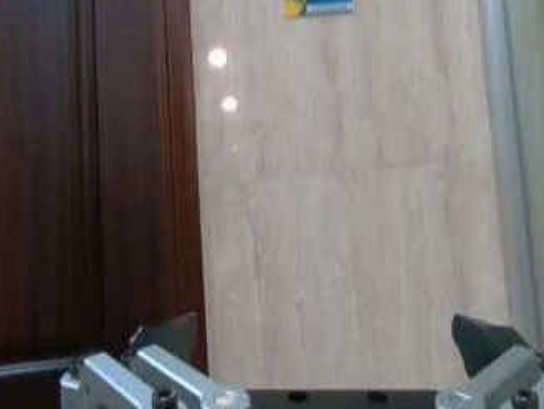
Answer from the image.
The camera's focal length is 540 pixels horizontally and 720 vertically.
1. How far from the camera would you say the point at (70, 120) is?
Roughly 36.9 inches.
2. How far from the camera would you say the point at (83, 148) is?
Roughly 36.8 inches.
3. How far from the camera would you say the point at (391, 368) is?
Roughly 33.0 inches.
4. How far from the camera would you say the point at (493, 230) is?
Roughly 34.0 inches.
